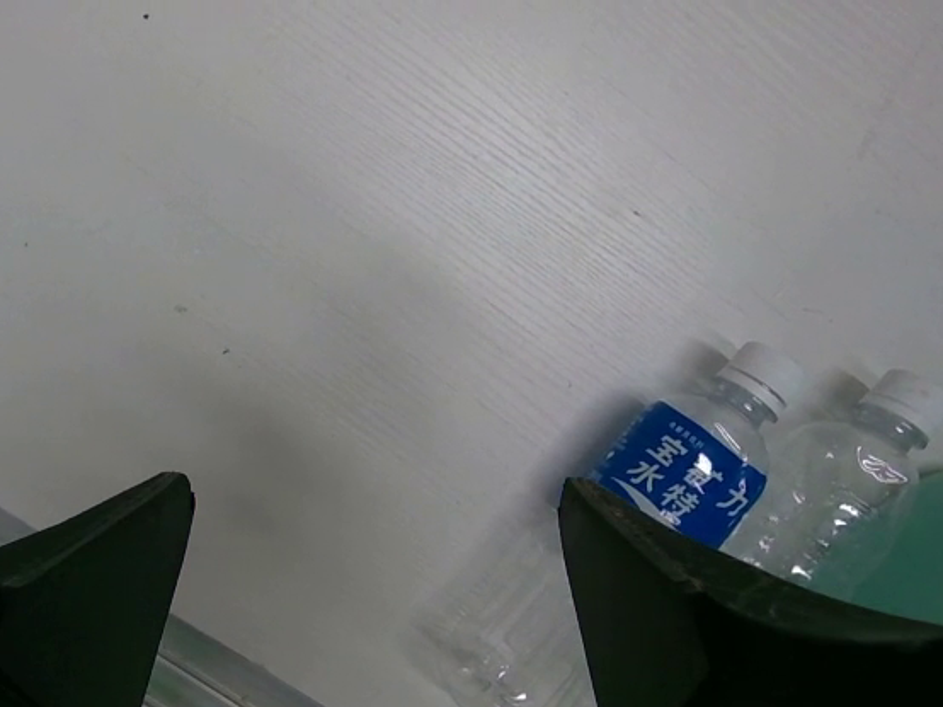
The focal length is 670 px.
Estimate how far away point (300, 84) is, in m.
0.294
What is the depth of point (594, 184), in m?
0.305
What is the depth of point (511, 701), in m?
0.353
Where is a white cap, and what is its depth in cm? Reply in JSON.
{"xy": [761, 370], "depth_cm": 28.0}
